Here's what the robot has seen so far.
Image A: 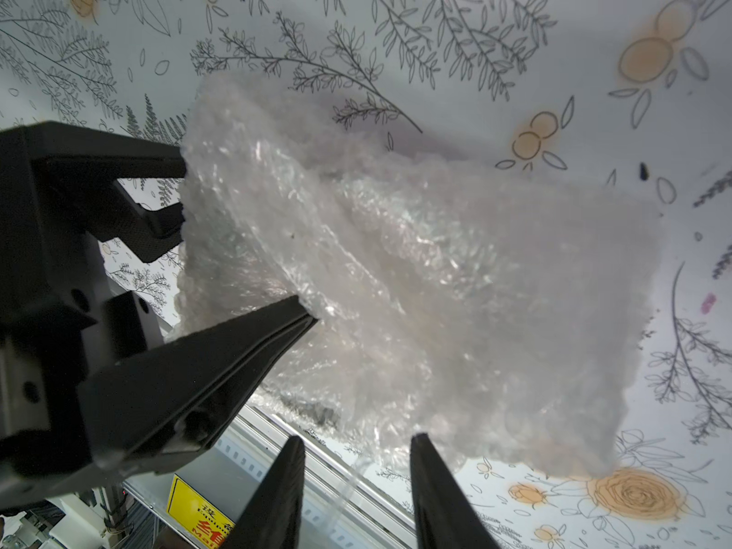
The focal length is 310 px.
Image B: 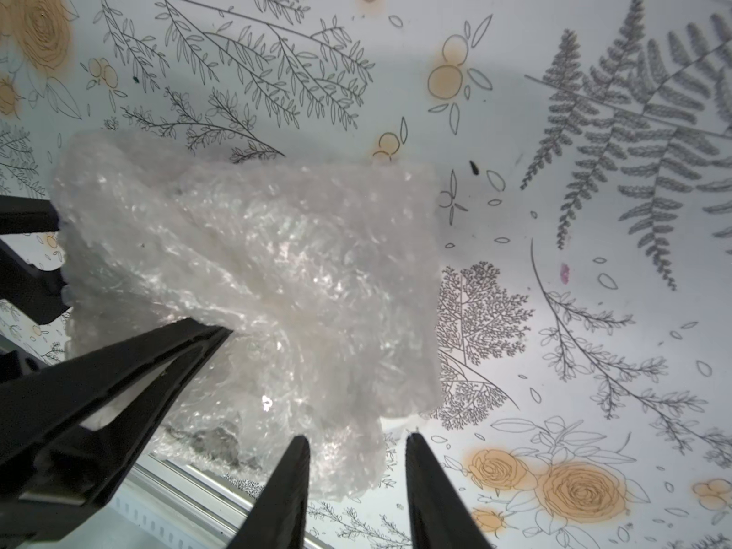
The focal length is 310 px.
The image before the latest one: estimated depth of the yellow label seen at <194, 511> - 476 millimeters
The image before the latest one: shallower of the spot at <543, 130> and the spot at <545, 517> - The spot at <543, 130>
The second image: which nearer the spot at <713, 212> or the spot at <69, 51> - The spot at <713, 212>
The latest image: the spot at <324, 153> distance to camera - 142 millimeters
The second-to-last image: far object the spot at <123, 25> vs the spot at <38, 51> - The spot at <38, 51>
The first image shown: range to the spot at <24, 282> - 75 millimeters
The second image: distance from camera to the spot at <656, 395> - 140 millimeters
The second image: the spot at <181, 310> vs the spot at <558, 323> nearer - The spot at <181, 310>
